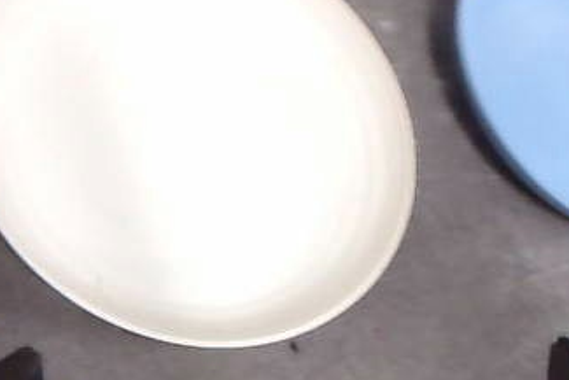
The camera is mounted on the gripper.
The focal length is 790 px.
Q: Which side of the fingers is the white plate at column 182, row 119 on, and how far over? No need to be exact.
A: left: 5 centimetres
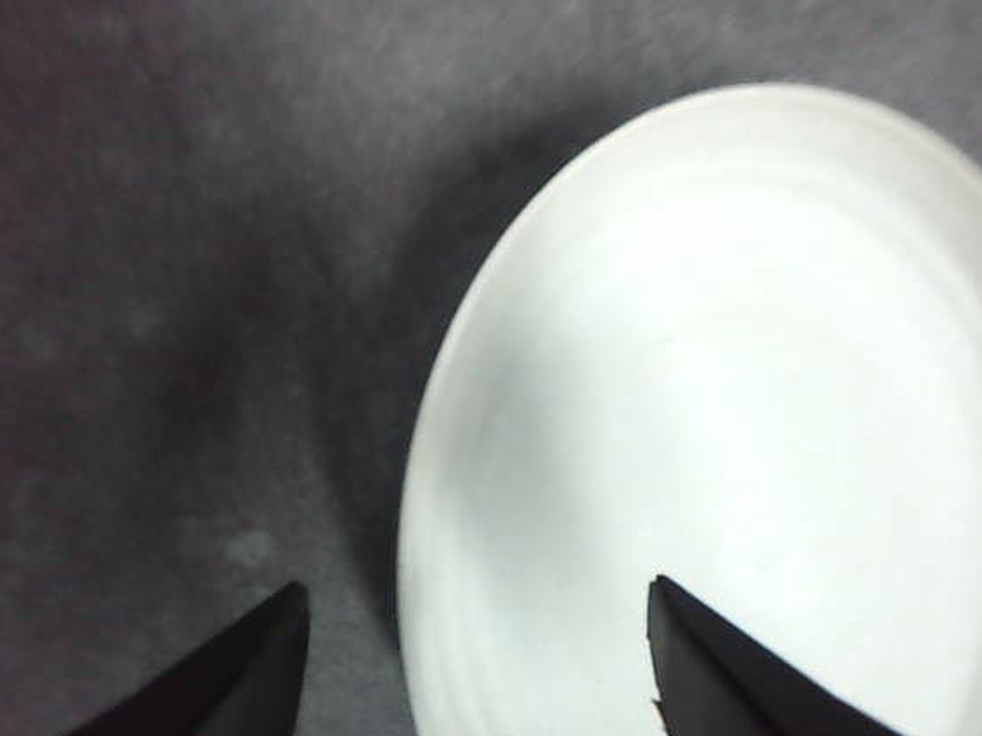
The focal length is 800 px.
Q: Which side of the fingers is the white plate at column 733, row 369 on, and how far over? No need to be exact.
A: right: 6 centimetres
